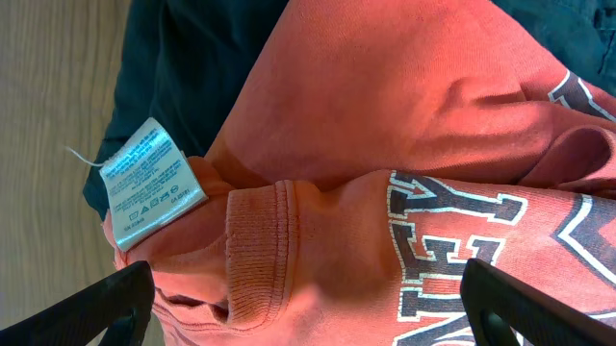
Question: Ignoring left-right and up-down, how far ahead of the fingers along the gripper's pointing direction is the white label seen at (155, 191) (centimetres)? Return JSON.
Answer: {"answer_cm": 2.3}

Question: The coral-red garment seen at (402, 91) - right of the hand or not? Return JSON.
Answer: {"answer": true}

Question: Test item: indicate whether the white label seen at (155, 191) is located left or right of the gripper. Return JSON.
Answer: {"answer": "left"}

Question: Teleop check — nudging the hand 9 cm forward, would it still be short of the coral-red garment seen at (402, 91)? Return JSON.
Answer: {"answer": false}

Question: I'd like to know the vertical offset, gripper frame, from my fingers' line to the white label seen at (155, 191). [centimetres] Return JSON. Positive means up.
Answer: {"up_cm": 2.0}

